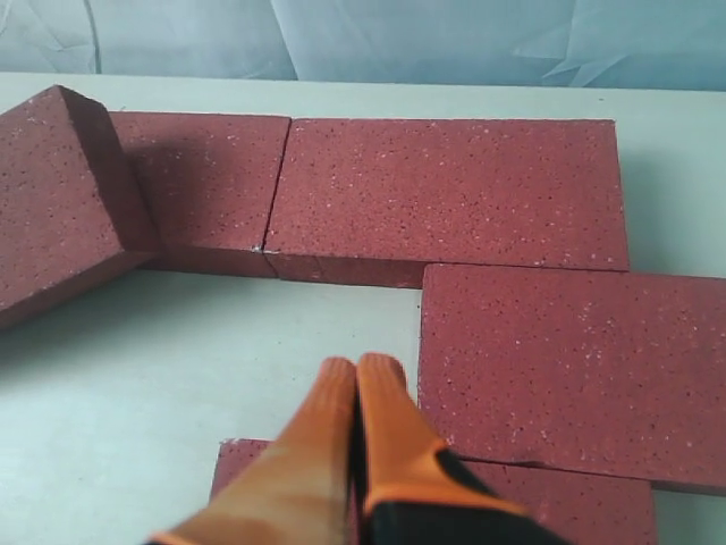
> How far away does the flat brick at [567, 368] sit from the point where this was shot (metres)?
0.321
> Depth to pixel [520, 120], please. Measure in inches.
15.8
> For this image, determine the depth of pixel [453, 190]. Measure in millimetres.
385
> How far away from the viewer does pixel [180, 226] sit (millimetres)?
401
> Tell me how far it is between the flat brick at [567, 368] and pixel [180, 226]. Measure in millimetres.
273
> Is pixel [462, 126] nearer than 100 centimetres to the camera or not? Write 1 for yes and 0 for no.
1
